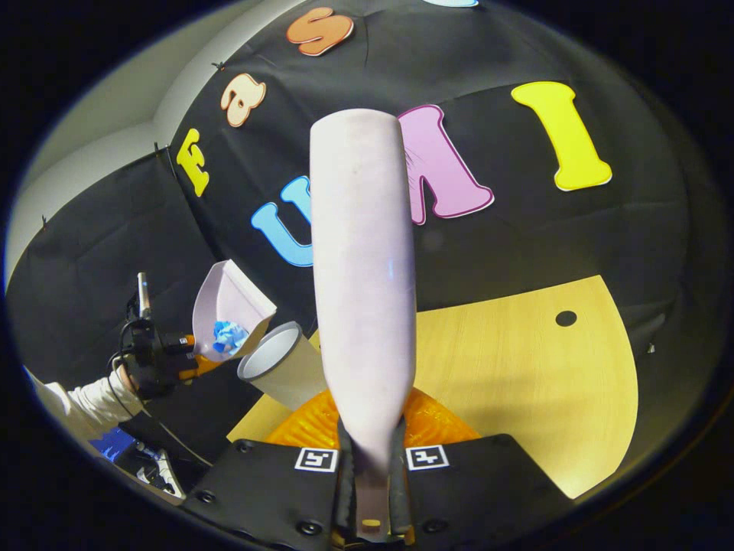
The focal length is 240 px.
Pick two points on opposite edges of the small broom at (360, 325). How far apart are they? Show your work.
Real span ≈ 3.6 cm
Opposite edges: (319, 327), (415, 323)
Apparent span = √((415 - 319)² + (327 - 323)²) = 96 px
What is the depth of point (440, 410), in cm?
9.4
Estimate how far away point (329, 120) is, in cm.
7.6
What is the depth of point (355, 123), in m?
0.075
